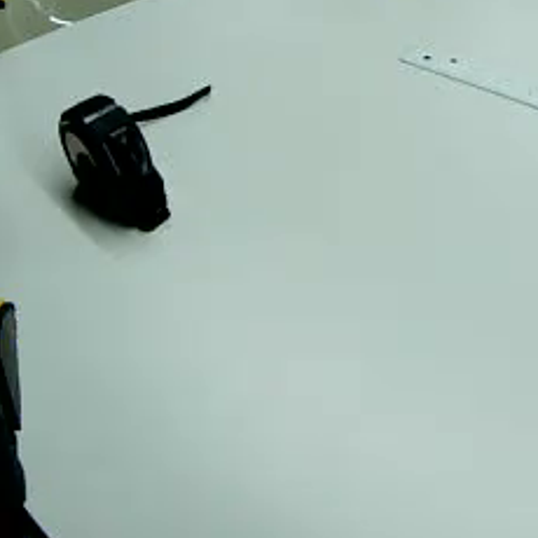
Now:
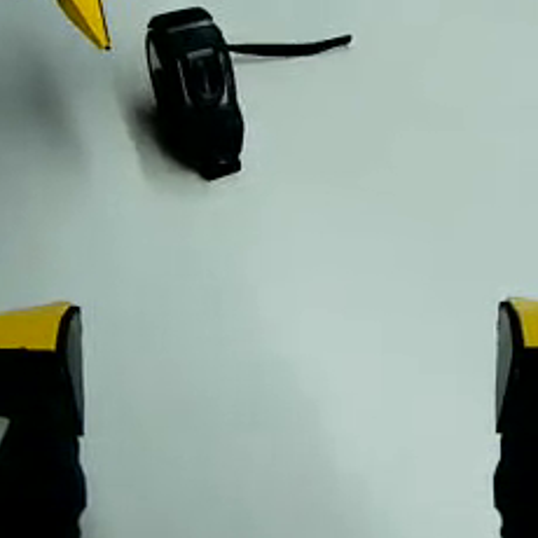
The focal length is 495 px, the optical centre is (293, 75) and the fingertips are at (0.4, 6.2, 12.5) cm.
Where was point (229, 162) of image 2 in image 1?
[162, 213]
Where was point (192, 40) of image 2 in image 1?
[109, 124]
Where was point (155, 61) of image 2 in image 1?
[77, 148]
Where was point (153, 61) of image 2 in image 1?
[73, 148]
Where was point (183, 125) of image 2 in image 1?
[108, 192]
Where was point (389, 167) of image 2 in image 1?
[281, 183]
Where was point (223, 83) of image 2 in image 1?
[140, 152]
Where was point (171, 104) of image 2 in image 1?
[98, 179]
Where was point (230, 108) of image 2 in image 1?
[150, 172]
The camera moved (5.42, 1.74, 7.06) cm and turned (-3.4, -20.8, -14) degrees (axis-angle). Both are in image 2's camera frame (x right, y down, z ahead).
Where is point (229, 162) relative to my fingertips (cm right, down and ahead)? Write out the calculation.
Same point in image 1: (162, 213)
Lens distortion: too large to triangulate
Estimated depth ≈ 30.7 cm
Right of the camera ≈ -4.1 cm
Down from the camera ≈ 5.5 cm
From the fingertips = (right, down, depth) − fingertips = (-4.1, 5.5, 30.7) − (0.4, 6.2, 12.5) = (-4.5, -0.7, 18.2) cm
Between the fingers? no
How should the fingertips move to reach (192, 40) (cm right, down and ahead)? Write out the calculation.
Same point in image 1: (109, 124)
Lens distortion: too large to triangulate
Estimated depth ≈ 29.5 cm
Right of the camera = (x − centre x) × depth ÷ focal length = (192 − 293) × 29.5 ÷ 495 = -6.0 cm
Down from the camera = (y − centre y) × depth ÷ focal length = (40 − 75) × 29.5 ÷ 495 = -2.1 cm
From the fingertips = (right, down, depth) − fingertips = (-6.0, -2.1, 29.5) − (0.4, 6.2, 12.5) = (-6.4, -8.3, 17.0) cm
Between the fingers? no
